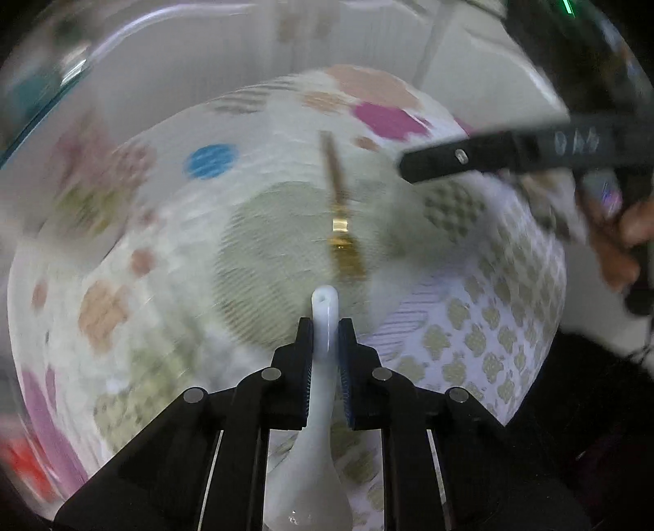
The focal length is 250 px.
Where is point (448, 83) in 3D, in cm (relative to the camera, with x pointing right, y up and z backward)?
(35.3, 51.9, -50.2)

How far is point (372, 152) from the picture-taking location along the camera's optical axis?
199 mm

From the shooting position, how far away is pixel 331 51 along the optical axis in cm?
33.7

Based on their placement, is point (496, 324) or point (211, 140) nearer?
point (496, 324)

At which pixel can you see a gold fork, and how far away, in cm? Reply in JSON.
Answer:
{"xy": [342, 228], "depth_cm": 16.1}

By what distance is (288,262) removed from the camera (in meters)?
0.15

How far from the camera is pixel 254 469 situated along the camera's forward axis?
41mm

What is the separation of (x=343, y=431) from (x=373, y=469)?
1.25 inches

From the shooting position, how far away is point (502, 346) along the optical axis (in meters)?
0.14

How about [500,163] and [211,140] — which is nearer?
[500,163]

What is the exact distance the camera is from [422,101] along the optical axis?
265 millimetres

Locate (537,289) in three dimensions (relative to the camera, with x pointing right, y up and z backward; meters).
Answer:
(0.195, -0.021, -0.167)

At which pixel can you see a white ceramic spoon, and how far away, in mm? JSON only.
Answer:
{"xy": [322, 392], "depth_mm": 116}

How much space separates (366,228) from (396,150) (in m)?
0.10

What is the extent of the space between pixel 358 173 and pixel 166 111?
0.29 metres

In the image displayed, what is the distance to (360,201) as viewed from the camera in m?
0.17

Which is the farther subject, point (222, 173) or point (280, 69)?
point (280, 69)

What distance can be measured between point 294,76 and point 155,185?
214 mm

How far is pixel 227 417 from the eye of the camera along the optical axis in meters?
0.06
